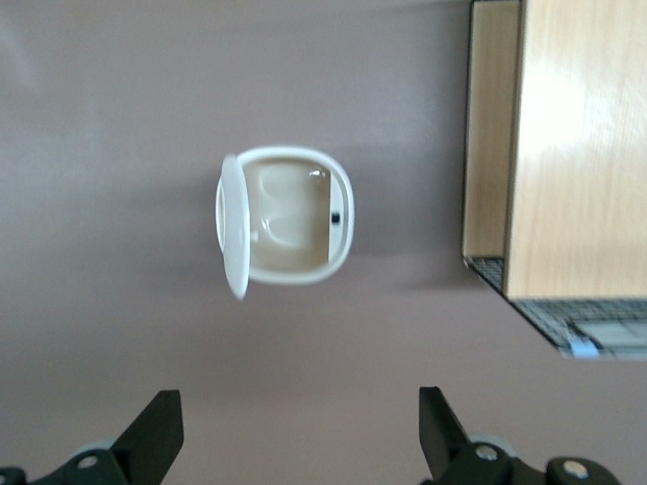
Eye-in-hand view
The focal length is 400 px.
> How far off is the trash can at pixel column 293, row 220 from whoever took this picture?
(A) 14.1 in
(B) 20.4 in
(B) 20.4 in
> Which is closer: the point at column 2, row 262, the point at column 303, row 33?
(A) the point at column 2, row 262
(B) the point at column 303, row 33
(B) the point at column 303, row 33
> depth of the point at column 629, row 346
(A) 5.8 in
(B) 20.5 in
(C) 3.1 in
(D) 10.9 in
(D) 10.9 in
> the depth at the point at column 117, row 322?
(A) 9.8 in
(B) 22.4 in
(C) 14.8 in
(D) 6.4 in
(B) 22.4 in
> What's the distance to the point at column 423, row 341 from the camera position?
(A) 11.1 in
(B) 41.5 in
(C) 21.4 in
(C) 21.4 in
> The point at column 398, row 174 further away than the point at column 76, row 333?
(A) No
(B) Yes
(A) No
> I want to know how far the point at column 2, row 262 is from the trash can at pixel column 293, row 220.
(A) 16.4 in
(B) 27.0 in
(A) 16.4 in
